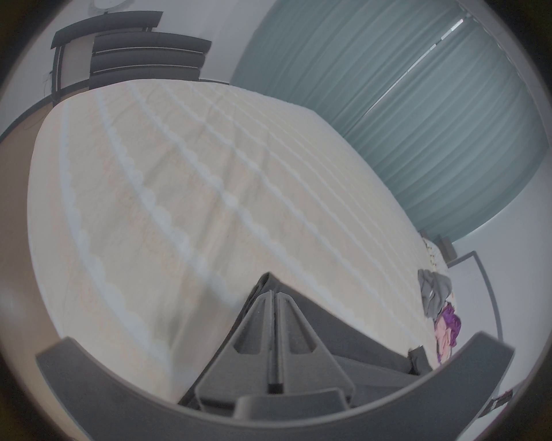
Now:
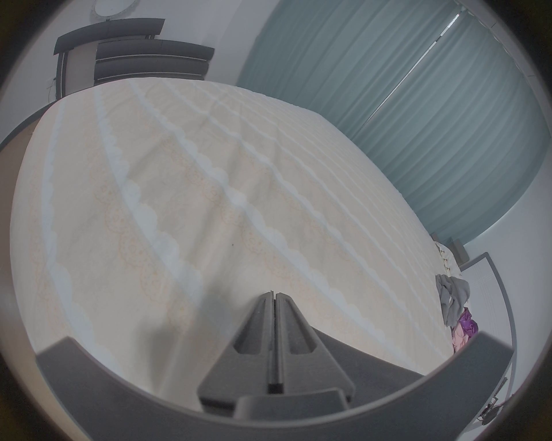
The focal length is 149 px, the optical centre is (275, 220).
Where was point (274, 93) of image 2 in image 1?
[270, 87]
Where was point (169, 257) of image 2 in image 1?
[182, 245]
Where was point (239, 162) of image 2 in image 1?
[232, 169]
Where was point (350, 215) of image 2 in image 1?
[329, 212]
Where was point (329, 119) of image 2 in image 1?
[323, 115]
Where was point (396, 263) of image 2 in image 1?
[372, 256]
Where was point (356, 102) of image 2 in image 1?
[350, 100]
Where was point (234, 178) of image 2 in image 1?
[229, 183]
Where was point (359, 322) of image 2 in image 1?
[329, 301]
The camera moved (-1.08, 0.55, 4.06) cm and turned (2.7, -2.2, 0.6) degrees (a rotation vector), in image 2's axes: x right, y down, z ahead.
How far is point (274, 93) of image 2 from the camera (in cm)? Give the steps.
In image 1: (270, 87)
Lens distortion: too large to triangulate
Depth by eye: about 136.6 cm
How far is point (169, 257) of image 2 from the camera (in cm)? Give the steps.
In image 1: (182, 245)
Lens distortion: too large to triangulate
Depth by eye: about 8.4 cm
